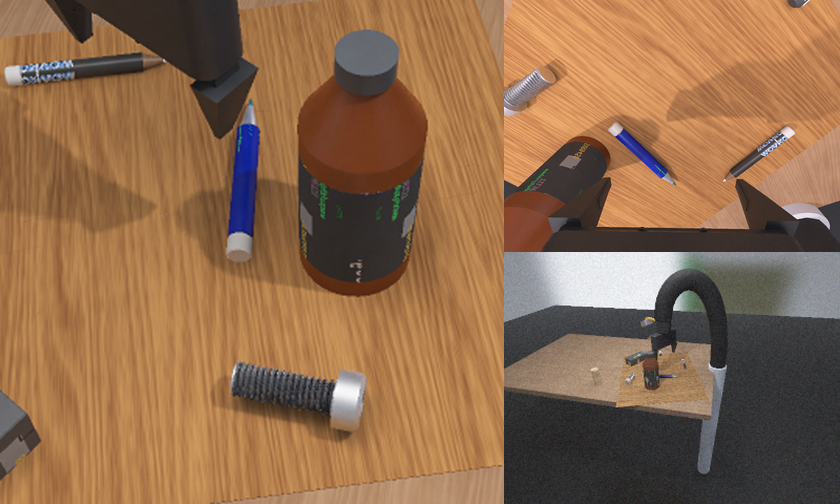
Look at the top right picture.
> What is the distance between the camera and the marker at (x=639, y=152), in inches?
9.0 inches
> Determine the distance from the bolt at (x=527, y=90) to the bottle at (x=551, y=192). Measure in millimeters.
110 millimeters
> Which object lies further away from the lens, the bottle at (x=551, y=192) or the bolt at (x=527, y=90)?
the bolt
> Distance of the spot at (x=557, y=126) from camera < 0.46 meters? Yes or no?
yes
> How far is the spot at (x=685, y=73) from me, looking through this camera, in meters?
0.200 meters
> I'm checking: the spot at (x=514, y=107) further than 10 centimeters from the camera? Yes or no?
yes
